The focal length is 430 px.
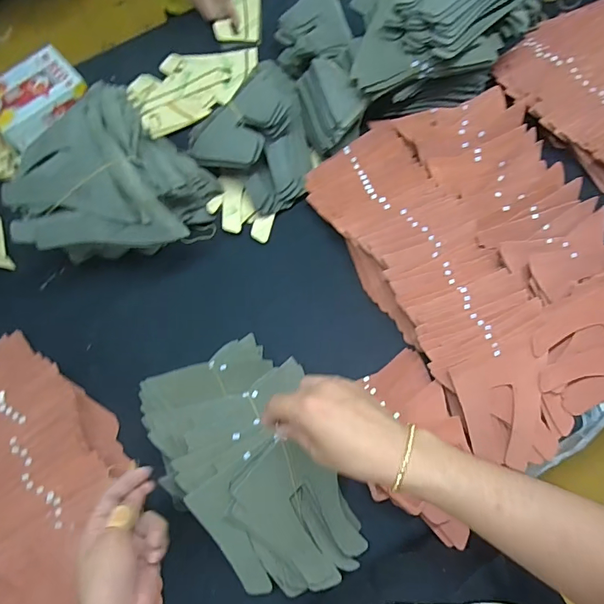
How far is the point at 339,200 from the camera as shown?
669mm

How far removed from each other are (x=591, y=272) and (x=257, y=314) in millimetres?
477

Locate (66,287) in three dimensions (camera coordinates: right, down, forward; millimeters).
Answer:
(-382, -24, 701)

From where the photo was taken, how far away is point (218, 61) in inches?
31.72

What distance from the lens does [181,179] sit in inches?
23.97

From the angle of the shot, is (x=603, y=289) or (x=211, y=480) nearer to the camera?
(x=211, y=480)

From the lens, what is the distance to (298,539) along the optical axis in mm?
503

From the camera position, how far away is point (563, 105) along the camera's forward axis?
0.674 metres

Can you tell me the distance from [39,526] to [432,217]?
2.148 ft

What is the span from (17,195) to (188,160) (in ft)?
0.785

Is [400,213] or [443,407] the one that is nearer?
[443,407]

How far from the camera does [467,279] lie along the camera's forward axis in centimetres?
60.5

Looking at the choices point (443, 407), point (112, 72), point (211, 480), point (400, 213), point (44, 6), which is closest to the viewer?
point (211, 480)

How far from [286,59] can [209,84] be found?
179mm

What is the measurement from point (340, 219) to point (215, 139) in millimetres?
226

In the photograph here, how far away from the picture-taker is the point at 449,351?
0.564 m

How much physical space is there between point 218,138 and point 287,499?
512 mm

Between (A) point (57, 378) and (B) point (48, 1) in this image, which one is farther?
(B) point (48, 1)

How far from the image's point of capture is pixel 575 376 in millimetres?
573

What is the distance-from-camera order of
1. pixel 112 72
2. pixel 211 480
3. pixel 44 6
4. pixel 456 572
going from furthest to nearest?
1. pixel 44 6
2. pixel 112 72
3. pixel 211 480
4. pixel 456 572

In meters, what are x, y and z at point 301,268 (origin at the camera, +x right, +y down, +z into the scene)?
(-0.001, -0.051, 0.670)

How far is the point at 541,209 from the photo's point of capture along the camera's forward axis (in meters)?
0.612

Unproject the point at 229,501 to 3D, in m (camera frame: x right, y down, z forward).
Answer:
(-0.081, 0.221, 0.480)
